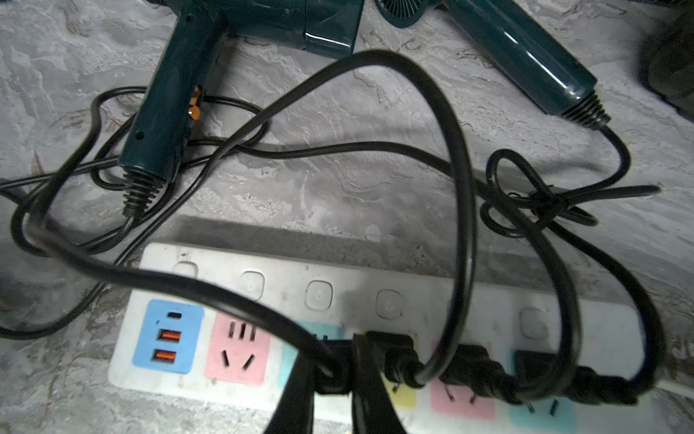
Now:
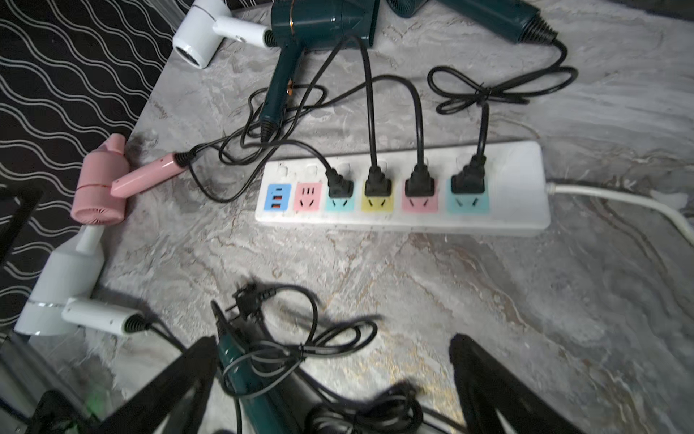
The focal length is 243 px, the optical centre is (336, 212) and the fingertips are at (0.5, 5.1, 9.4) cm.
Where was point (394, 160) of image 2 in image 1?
[405, 287]
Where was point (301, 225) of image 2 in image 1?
[222, 405]
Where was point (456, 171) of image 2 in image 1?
[522, 344]
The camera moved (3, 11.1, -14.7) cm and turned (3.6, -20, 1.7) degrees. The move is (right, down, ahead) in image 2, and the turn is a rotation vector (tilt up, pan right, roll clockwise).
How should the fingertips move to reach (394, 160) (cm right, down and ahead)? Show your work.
Same point in image 1: (405, 287)
Lens distortion: small
With the camera's turn undone = (405, 287) rotated by (-3.6, 20, -1.7) degrees = (518, 317)
Disparity in y = 317 − 160 = 157 px
Pixels from centre = 317 − 212 = 105 px
Depth = (focal length × move down − pixels from centre × move ahead) ÷ disparity = (243 × 11.1 − 105 × (-14.7)) ÷ 157 = (2697.3 − (-1543.5)) ÷ 157 = 4240.8 ÷ 157 = 27.0 cm
Right of the camera ≈ 6.5 cm
Down from the camera ≈ -5.4 cm
From the fingertips = (right, down, depth) − fingertips = (6.5, -5.4, 27.0) − (0.5, 5.1, 9.4) = (6.0, -10.5, 17.6) cm
Would closing now pinch that exact spot? no
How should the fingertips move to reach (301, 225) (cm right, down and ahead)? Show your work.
Same point in image 1: (222, 405)
Lens distortion: small
With the camera's turn undone = (222, 405) rotated by (-3.6, 20, -1.7) degrees = (317, 414)
Disparity in y = 414 − 225 = 189 px
Pixels from centre = 414 − 212 = 202 px
Depth = (focal length × move down − pixels from centre × move ahead) ÷ disparity = (243 × 11.1 − 202 × (-14.7)) ÷ 189 = (2697.3 − (-2969.4)) ÷ 189 = 5666.7 ÷ 189 = 30.0 cm
Right of the camera ≈ -4.3 cm
Down from the camera ≈ 1.4 cm
From the fingertips = (right, down, depth) − fingertips = (-4.3, 1.4, 30.0) − (0.5, 5.1, 9.4) = (-4.8, -3.7, 20.6) cm
Would closing now pinch that exact spot? no
